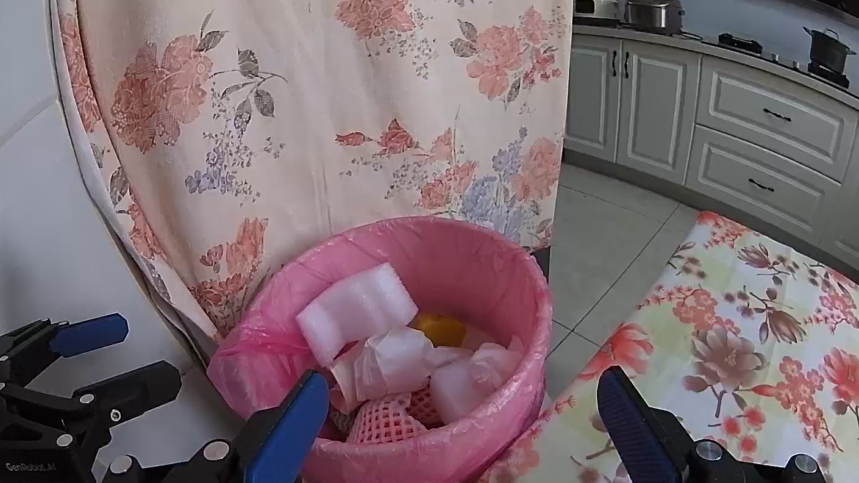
1. Hey, can you tell me if the white tissue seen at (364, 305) is wider than 3 centimetres? True or false?
True
2. Horizontal direction for moving the floral cloth seen at (773, 357) to the pink bag seen at (459, 269)? (left/right)
left
3. In camera terms, the target is the floral cloth seen at (773, 357): what left/right, up/down and forward/back move should the white tissue seen at (364, 305) make to get there? I need it in cm. Use signs: + is right and up and forward.
(37.8, -5.3, -5.2)
